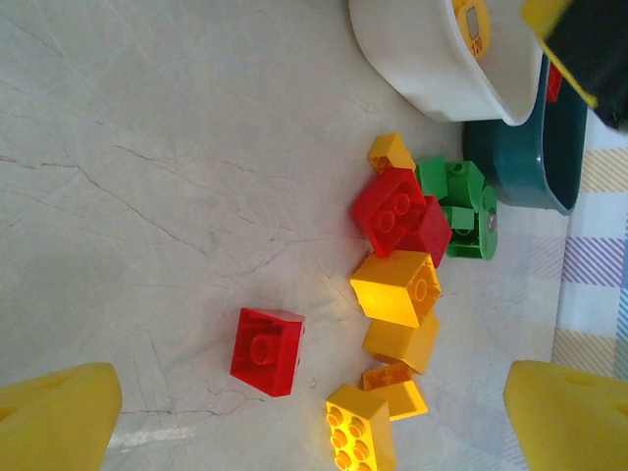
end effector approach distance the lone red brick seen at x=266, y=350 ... 6 cm
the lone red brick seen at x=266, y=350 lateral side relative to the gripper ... Left
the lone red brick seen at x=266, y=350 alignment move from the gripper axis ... 2 cm left, then 5 cm down
